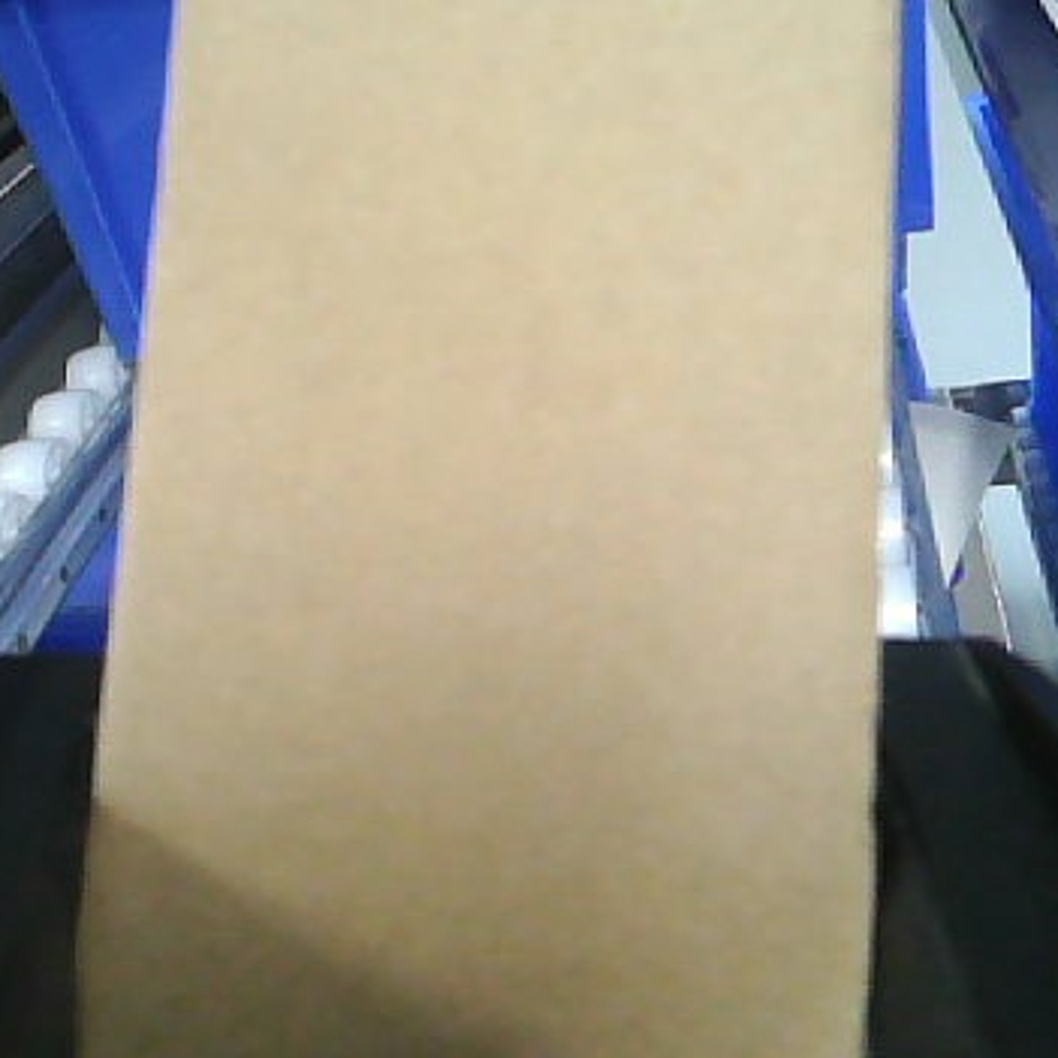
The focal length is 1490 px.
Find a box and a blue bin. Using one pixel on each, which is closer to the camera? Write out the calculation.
Box: at (513, 330), depth ≈ 8.8 cm
Blue bin: at (64, 25), depth ≈ 55.3 cm
Depths: 8.8 < 55.3
Closer to the camera: box
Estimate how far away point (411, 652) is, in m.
0.09
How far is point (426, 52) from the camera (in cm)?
9.0
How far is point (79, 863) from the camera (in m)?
0.09
